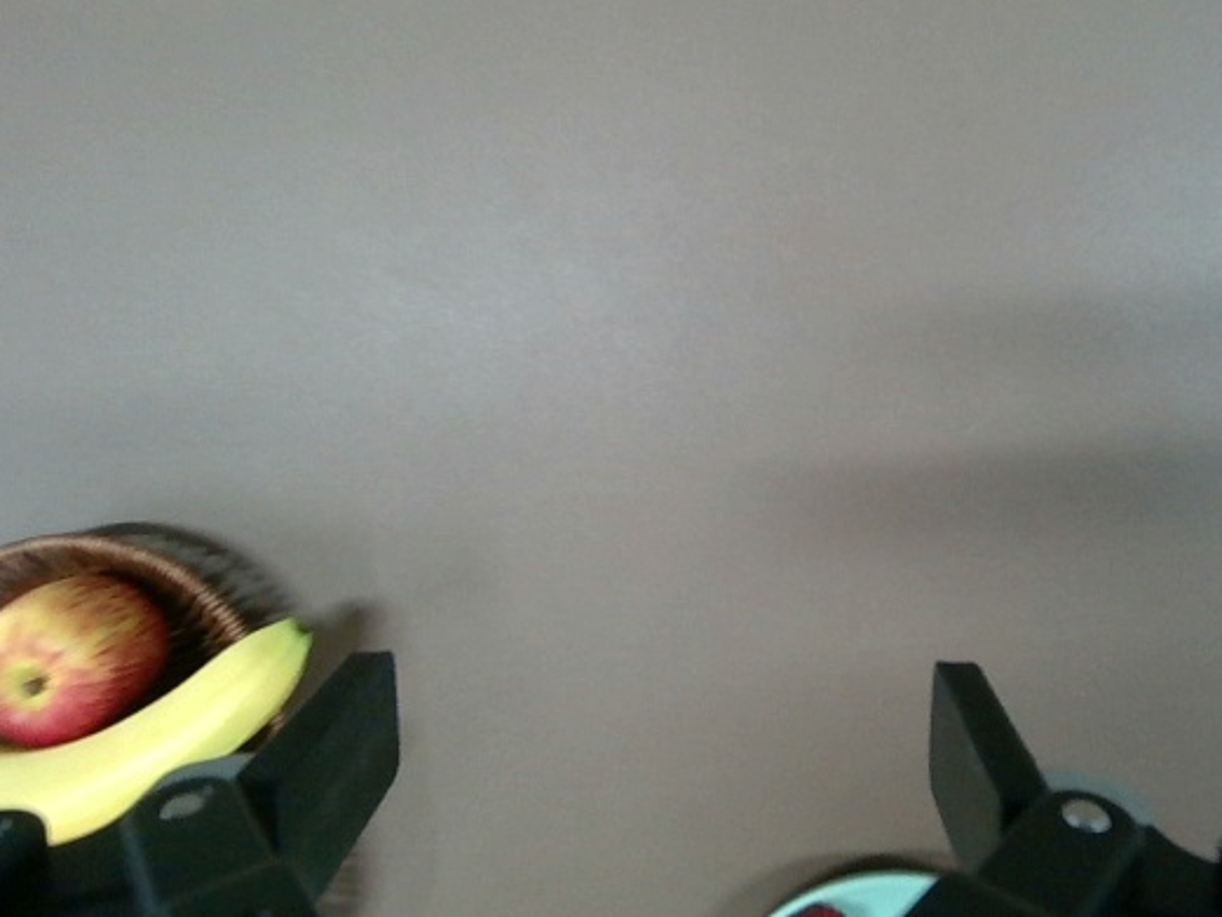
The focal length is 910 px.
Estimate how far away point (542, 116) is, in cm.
43.5
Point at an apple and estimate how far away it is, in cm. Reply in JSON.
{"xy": [57, 653], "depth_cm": 39.9}
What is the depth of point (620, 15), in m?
0.428
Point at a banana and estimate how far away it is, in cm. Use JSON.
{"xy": [163, 732], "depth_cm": 39.1}
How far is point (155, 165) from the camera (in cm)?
45.1
